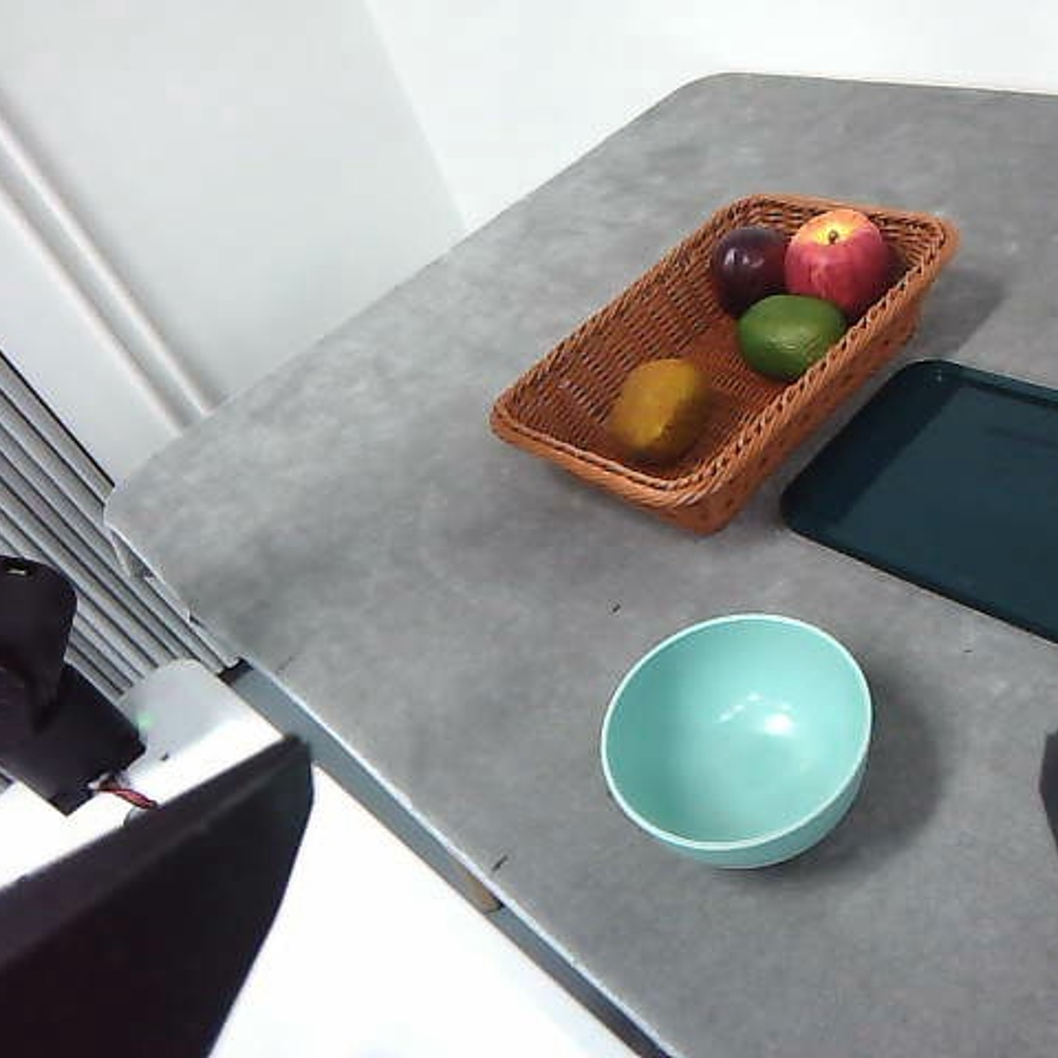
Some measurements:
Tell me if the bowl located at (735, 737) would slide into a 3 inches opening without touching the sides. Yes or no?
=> no
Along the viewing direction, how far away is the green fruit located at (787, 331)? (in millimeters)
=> 624 millimeters or so.
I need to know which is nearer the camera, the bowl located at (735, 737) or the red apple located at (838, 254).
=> the bowl
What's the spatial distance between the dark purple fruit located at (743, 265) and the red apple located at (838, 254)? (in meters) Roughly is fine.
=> ~0.07 meters
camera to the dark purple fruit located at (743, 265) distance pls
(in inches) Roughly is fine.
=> The depth is 27 inches.
